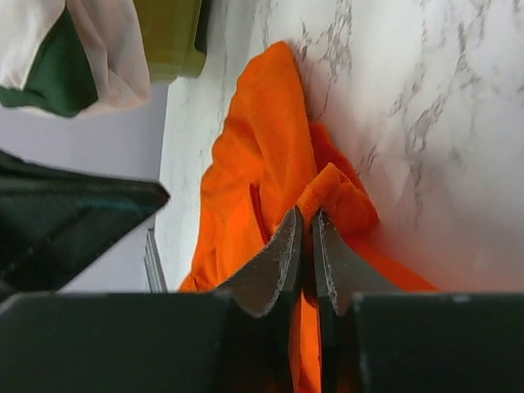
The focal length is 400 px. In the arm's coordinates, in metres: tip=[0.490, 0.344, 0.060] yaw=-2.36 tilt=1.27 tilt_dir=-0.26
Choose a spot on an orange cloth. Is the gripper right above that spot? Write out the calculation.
Orange cloth: pixel (278, 161)
Spot straight below the gripper: (398, 216)
Offset right in the image ≈ -0.083 m
Offset up in the image ≈ 0.032 m
Image right, in the arm's axes = (cos(yaw), sin(yaw)) = (cos(-2.36), sin(-2.36)) = (-0.710, -0.704)
Image up, in the arm's axes = (-sin(yaw), cos(yaw)) = (0.704, -0.710)
Move = offset right × image right + offset up × image up = -0.083 × (-0.710, -0.704) + 0.032 × (0.704, -0.710) = (0.081, 0.036) m
Goal = tip + move = (0.490, 0.344) + (0.081, 0.036) = (0.571, 0.380) m
Distance to move = √(0.081² + 0.036²) = 0.089 m
Lined up (within 0.02 m)? 0.089 ≥ 0.02, so no
